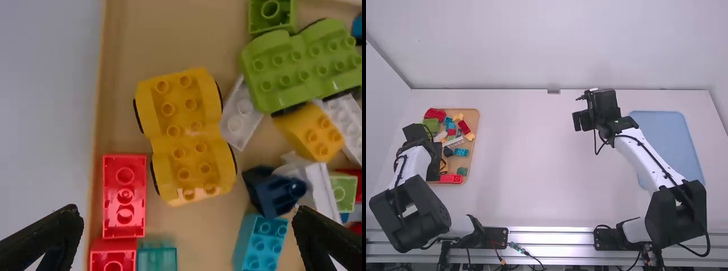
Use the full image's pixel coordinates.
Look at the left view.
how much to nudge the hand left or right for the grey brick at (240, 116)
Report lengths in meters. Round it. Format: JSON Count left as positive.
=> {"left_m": -0.04}
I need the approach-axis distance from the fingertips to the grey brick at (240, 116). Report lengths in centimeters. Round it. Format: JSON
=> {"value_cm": 10}
